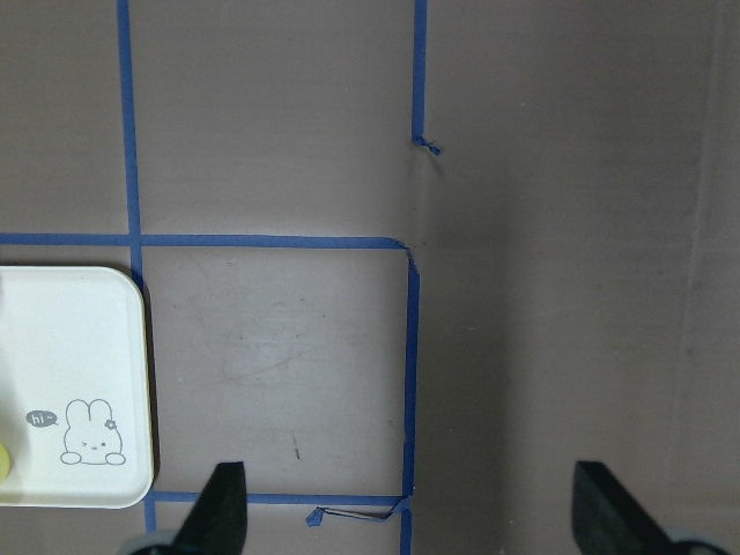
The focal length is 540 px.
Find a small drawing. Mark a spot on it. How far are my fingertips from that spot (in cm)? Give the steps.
Where the fingertips would meet: at (414, 472), depth ≈ 16.0 cm
Small drawing: at (94, 442), depth ≈ 48.8 cm
Forward = object depth - fingertip depth = 48.8 - 16.0 = 32.8 cm
Right of the fingertips ≈ -26.7 cm
Down from the fingertips ≈ 9.1 cm
Distance = √(forward² + right² + down²) = √(32.8² + (-26.7)² + 9.1²) = 43.3 cm
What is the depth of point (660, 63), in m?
0.436
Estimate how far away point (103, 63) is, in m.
0.438
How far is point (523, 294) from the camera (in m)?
0.466
